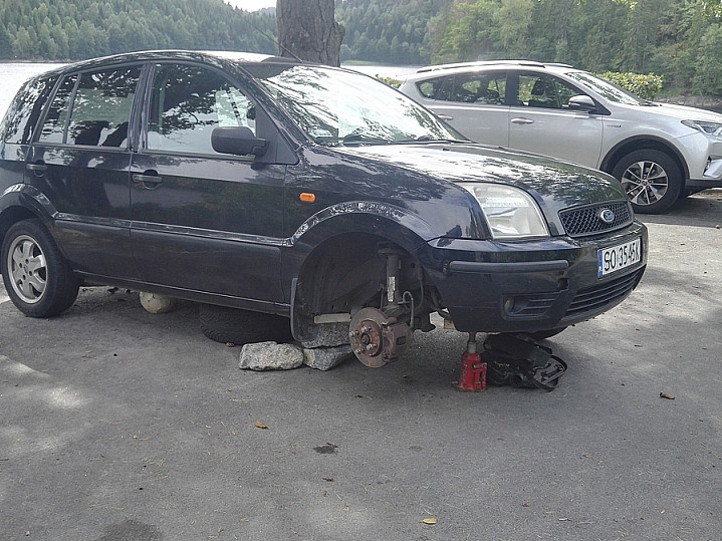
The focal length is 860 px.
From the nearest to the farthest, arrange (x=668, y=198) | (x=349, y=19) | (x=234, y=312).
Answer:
(x=234, y=312) < (x=668, y=198) < (x=349, y=19)

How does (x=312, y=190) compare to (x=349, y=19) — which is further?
(x=349, y=19)

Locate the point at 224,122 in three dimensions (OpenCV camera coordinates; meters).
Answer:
(-0.80, -0.86, 5.01)

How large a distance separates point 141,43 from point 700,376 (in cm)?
7715

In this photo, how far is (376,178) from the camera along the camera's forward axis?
441cm

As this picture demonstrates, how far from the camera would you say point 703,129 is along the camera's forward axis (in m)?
10.7

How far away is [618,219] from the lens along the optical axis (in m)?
4.79

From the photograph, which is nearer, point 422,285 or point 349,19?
point 422,285

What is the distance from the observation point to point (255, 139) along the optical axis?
184 inches

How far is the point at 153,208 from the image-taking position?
204 inches

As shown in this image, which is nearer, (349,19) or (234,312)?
(234,312)

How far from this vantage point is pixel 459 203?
164 inches

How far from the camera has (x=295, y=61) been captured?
568cm

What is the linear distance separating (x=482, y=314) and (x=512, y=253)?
334 mm

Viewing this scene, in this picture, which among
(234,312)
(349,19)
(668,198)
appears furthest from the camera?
(349,19)

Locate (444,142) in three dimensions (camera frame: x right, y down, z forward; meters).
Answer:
(0.52, -0.80, 5.42)

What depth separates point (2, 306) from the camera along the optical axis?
21.0ft

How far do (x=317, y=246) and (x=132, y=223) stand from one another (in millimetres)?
1400

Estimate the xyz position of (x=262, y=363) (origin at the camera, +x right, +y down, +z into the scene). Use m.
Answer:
(-0.58, 0.55, 5.02)

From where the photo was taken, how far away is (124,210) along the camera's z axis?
17.4 feet

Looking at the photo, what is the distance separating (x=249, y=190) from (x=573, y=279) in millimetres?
1803

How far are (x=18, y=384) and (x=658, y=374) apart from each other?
3608 mm

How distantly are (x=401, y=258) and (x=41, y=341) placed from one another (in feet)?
8.35
